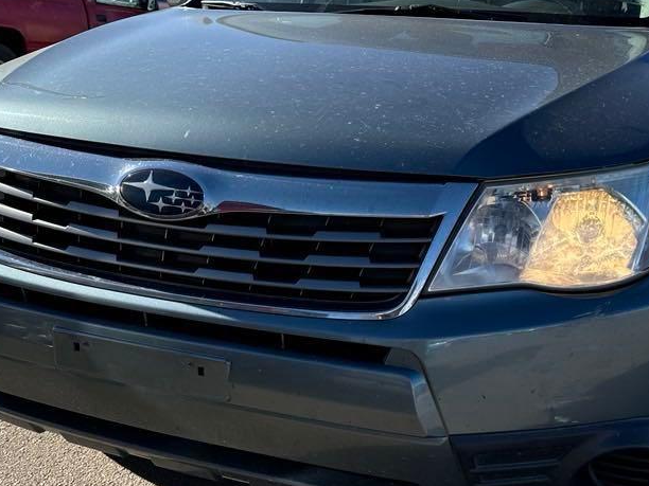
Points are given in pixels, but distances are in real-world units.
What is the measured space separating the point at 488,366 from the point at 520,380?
69 mm

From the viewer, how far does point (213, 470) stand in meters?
1.82

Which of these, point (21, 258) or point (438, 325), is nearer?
point (438, 325)

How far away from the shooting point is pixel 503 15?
2763mm

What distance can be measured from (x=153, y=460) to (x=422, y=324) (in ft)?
2.37

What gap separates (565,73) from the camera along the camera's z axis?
200cm

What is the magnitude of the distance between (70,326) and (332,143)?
655 millimetres

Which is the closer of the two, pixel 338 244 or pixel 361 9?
pixel 338 244

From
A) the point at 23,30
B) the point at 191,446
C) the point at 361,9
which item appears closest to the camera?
the point at 191,446

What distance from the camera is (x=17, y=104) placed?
201cm

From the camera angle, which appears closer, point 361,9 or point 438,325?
point 438,325

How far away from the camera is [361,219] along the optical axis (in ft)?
5.38

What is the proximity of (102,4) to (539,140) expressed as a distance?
934 cm

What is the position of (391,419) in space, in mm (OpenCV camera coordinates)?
(126, 331, 1600)

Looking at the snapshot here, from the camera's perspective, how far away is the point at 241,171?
1.71 m

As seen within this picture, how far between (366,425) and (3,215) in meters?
0.93

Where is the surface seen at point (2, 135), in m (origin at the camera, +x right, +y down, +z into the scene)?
(-0.73, -0.25, 1.96)

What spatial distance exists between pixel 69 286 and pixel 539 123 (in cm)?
103

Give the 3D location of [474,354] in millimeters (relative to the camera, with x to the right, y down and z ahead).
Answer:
(277, 205, 1576)

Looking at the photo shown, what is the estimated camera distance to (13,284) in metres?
1.84

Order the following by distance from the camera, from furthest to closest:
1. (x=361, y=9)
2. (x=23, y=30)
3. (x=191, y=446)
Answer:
1. (x=23, y=30)
2. (x=361, y=9)
3. (x=191, y=446)

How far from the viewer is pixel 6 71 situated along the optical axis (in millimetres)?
2286

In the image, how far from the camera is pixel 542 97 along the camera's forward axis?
184 centimetres
